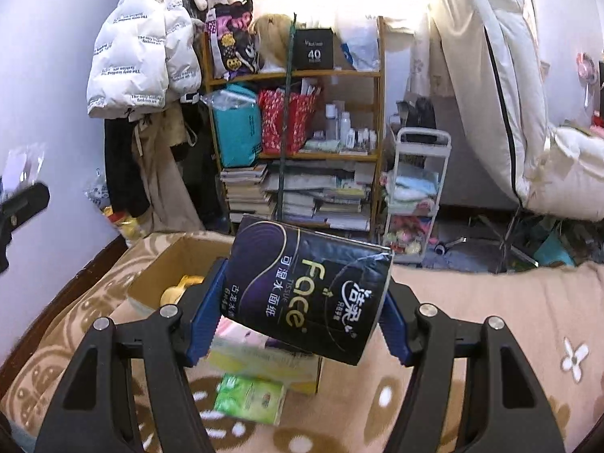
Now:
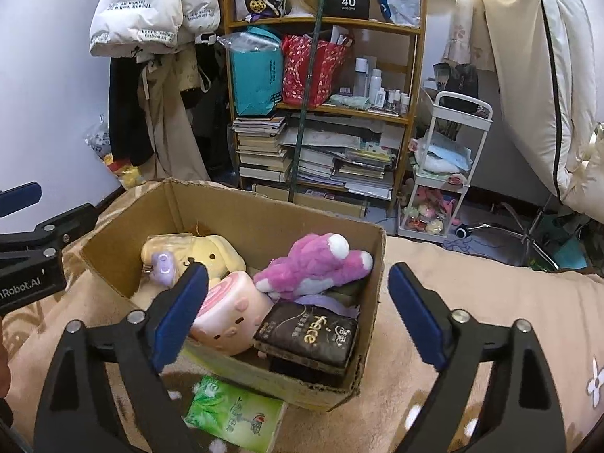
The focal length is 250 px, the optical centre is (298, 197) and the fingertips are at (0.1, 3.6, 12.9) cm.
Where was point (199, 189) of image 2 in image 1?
[208, 242]
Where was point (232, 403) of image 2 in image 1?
[247, 389]
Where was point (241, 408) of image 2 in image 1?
[254, 390]
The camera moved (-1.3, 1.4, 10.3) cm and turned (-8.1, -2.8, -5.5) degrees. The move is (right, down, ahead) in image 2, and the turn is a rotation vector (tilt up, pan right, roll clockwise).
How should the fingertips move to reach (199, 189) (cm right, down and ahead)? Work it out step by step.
In image 1: (208, 242)
Lens distortion: too large to triangulate
Depth by eye ≈ 25.2 cm
Right of the camera ≈ -10.6 cm
Down from the camera ≈ -0.8 cm
Offset = (right, down, depth) - fingertips = (-10.6, -0.8, 25.2) - (0.1, 3.6, 12.9) = (-10.7, -4.4, 12.3) cm
Between the fingers? no
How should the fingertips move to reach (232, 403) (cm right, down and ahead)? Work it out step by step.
In image 1: (247, 389)
Lens distortion: noticeable, but triangulation still works here
With the camera's turn undone = (247, 389) rotated by (8.1, 2.8, 5.5) degrees = (249, 332)
Disparity in y = 332 - 403 = -71 px
Pixels from centre = 332 - 197 = 135 px
Depth = (focal length · move down - pixels from centre · move ahead) / disparity = (250 · 1.4 - 135 · 10.3) / (-71) = (350 - 1390.5) / (-71) = -1040.5 / (-71) = 14.7 cm
Right of the camera ≈ -5.4 cm
Down from the camera ≈ 16.9 cm
Offset = (right, down, depth) - fingertips = (-5.4, 16.9, 14.7) - (0.1, 3.6, 12.9) = (-5.5, 13.3, 1.8) cm
Between the fingers? no
